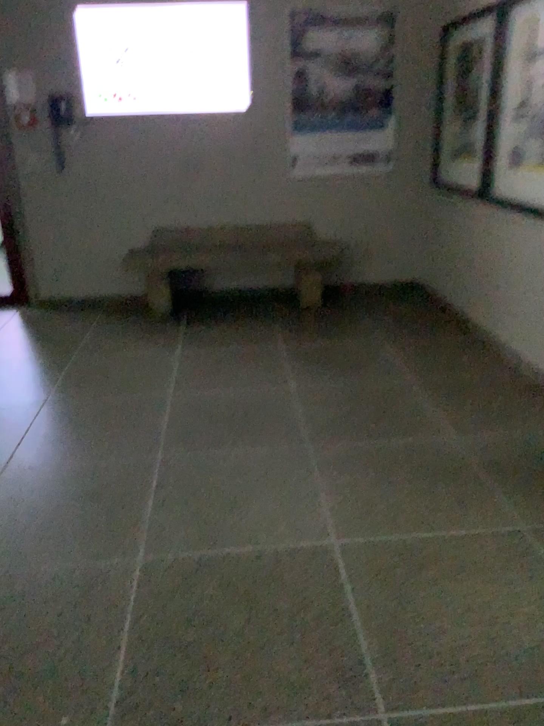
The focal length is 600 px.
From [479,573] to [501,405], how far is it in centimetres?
126

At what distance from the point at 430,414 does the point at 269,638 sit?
1538 millimetres

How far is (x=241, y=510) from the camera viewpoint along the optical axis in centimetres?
228

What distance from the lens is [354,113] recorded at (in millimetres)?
4758

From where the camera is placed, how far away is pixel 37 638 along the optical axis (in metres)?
1.75

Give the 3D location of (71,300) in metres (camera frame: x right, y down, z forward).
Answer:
(-1.64, -0.45, 4.93)

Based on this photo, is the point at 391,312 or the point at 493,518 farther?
the point at 391,312

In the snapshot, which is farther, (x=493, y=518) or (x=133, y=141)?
(x=133, y=141)

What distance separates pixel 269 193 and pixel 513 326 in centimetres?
228

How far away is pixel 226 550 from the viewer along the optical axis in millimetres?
2070

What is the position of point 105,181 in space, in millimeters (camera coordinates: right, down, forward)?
(-1321, -1380, 4781)

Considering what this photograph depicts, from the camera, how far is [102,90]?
452 centimetres

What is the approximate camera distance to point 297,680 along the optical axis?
1.58 metres

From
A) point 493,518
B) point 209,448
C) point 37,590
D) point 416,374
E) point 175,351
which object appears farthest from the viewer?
point 175,351

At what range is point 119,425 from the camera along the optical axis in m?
2.93

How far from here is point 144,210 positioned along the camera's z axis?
16.0 ft

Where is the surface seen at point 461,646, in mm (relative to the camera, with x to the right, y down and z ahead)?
(528, 806, 1662)

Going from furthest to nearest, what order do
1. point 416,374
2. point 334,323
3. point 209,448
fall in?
point 334,323 > point 416,374 > point 209,448

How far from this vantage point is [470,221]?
4.23 metres

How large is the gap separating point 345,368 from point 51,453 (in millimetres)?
1666

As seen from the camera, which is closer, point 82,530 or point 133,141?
point 82,530

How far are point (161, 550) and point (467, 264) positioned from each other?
125 inches

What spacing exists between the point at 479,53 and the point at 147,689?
160 inches
